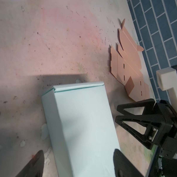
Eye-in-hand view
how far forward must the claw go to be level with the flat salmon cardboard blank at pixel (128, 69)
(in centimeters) Roughly 32.1 cm.
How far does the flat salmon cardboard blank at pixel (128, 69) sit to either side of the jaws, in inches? Right: 7.9 in.
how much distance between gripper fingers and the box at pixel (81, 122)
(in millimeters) Roughly 42 mm.
